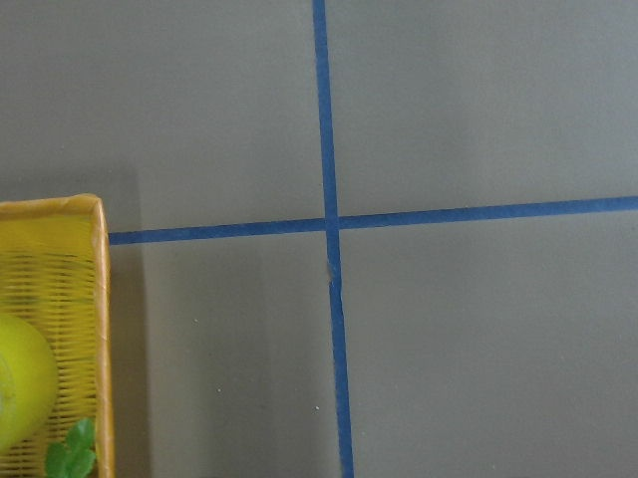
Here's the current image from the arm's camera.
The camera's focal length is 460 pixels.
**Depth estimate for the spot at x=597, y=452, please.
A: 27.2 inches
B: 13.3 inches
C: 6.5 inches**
B

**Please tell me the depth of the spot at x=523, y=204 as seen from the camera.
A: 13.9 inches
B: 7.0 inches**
A

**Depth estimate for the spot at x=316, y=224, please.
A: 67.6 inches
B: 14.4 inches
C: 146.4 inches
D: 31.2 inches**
B

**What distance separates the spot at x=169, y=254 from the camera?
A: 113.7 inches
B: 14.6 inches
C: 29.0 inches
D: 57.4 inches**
B

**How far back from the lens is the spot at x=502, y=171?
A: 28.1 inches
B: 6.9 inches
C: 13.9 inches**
C

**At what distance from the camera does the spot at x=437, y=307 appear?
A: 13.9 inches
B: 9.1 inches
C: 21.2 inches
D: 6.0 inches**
A

